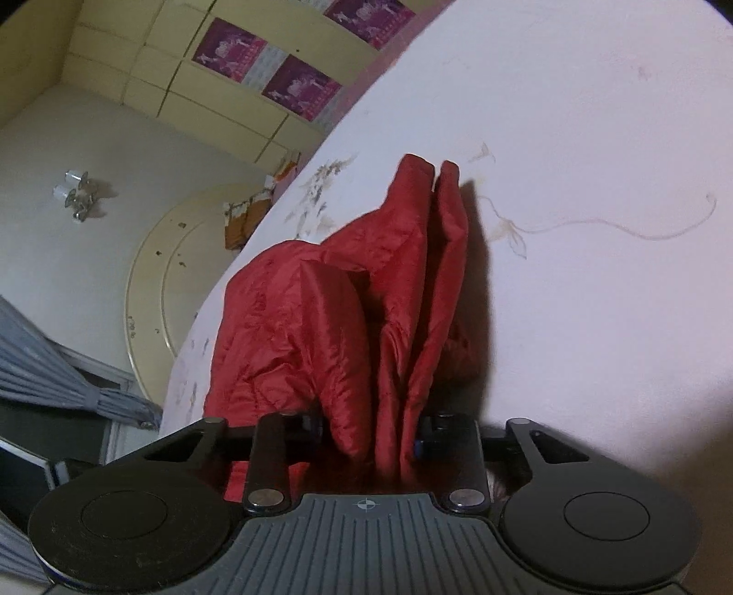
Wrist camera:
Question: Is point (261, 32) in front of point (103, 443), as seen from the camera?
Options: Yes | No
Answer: No

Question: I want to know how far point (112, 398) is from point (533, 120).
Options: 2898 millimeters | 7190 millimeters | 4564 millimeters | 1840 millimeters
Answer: 1840 millimeters

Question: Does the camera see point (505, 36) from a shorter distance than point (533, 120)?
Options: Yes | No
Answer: No

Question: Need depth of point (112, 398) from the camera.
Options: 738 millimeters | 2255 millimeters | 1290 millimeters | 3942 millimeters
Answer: 1290 millimeters

